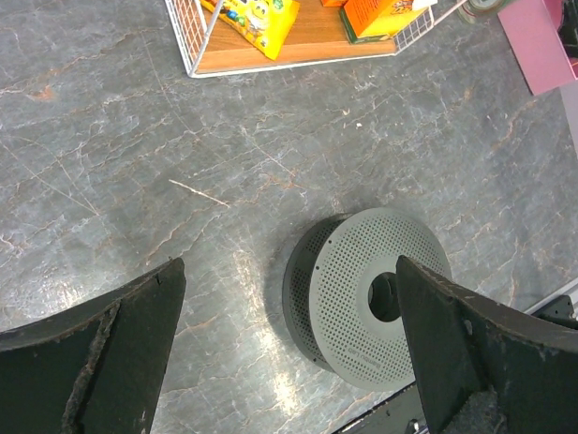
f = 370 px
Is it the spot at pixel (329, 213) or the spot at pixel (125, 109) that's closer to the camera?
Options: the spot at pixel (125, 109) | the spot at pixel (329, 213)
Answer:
the spot at pixel (125, 109)
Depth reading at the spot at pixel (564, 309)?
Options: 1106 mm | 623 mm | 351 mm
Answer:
623 mm
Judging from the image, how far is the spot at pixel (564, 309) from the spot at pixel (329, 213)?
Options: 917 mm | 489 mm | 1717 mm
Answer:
489 mm
